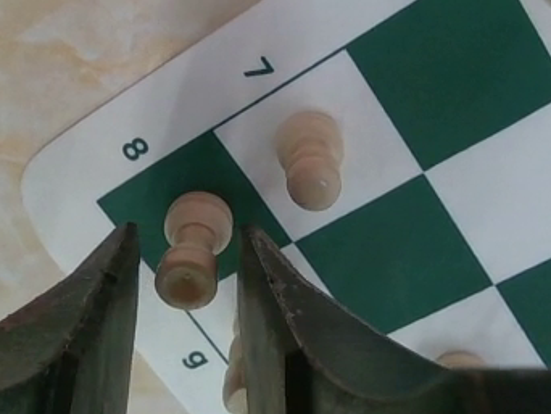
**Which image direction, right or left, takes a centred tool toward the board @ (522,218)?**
right

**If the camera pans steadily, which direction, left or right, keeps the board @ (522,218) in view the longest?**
right

